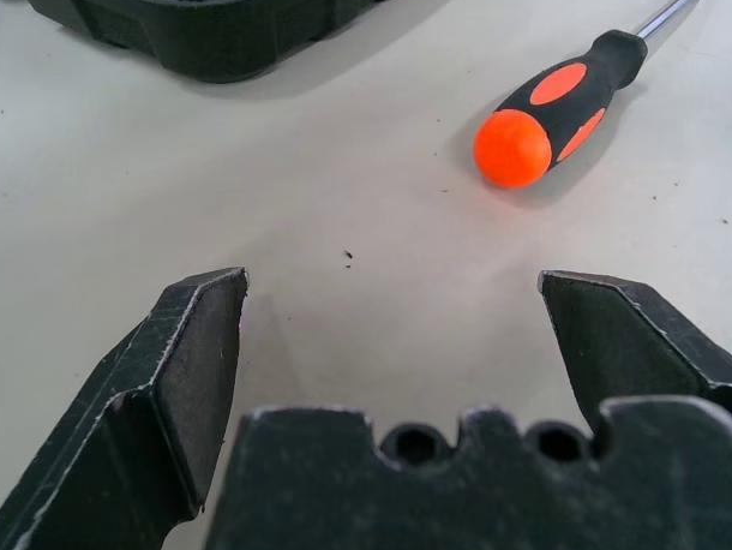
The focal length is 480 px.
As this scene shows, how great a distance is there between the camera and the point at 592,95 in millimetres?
144

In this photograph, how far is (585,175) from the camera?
5.96 inches

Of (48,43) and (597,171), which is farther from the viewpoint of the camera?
(48,43)

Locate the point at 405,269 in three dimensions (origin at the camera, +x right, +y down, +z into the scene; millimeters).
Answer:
(11, -2, 128)

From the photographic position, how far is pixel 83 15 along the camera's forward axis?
0.175 m

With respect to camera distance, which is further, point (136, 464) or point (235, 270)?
point (235, 270)

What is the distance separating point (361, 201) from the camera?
5.58 inches

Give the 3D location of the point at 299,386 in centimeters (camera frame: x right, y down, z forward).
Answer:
(-1.5, 2.4, 10.6)

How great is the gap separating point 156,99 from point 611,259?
0.540 feet

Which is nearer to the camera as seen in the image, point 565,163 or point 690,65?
point 565,163

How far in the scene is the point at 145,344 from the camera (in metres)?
0.064

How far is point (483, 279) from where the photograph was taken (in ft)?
0.416

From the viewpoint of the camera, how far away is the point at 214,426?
7.5cm

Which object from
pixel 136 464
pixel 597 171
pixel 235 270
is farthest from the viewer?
pixel 597 171

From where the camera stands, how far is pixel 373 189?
0.475ft

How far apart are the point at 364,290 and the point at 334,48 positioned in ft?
0.398

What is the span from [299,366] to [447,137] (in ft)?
0.312

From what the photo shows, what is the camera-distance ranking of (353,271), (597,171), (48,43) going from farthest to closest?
1. (48,43)
2. (597,171)
3. (353,271)

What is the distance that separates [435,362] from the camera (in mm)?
111

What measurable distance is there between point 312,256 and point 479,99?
0.304 ft

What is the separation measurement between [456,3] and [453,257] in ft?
0.484

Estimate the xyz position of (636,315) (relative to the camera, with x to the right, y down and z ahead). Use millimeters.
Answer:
(40, 6, 70)

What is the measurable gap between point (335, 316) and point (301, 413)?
64 millimetres
